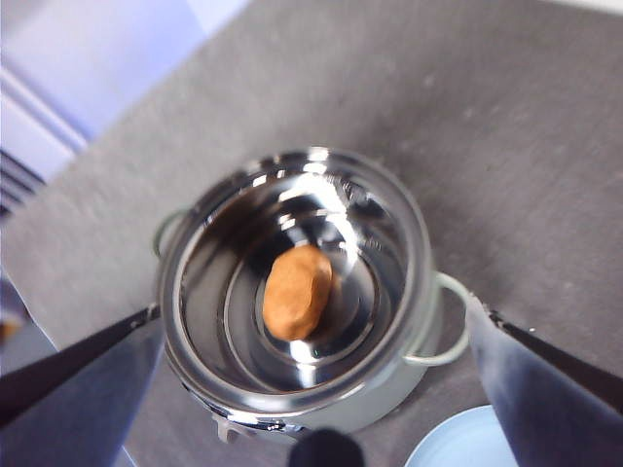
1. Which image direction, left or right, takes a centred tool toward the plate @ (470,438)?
right
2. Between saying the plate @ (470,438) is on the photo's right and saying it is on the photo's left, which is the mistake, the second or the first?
the second
